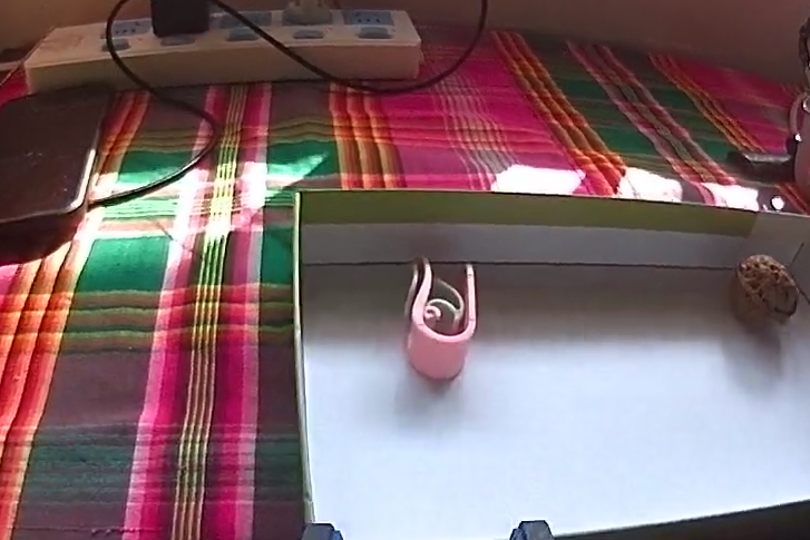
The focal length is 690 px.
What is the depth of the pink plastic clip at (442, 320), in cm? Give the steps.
True span ≈ 2.4 cm
Endpoints: (407, 319), (475, 321)
Span in the image = √((475 - 407)² + (321 - 319)²) = 68 px
Depth = focal length · true span / span in the image = 690 · 2.4 / 68 = 24.4 cm
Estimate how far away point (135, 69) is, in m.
0.365
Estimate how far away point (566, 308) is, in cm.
26.4
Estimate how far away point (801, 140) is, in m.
0.357
